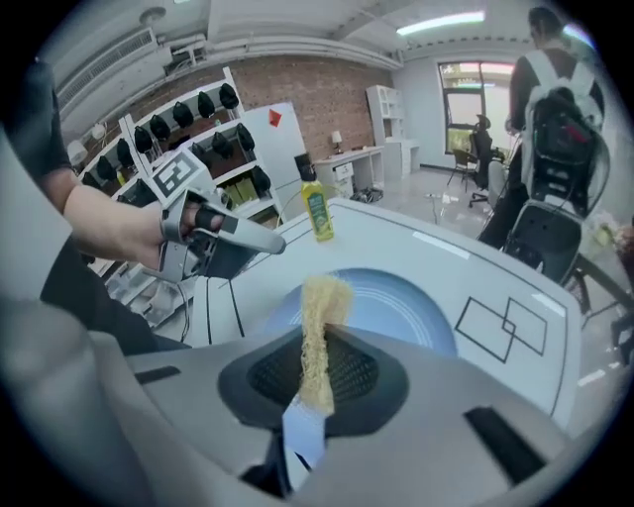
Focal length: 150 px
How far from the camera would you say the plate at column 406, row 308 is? Approximately 18.9 cm
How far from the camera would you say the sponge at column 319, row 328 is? Approximately 9.3 cm
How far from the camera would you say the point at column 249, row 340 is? Approximately 7.6 cm
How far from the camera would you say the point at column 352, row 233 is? Approximately 38.0 cm
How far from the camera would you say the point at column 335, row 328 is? Approximately 9.4 cm
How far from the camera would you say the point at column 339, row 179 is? Approximately 200.0 cm
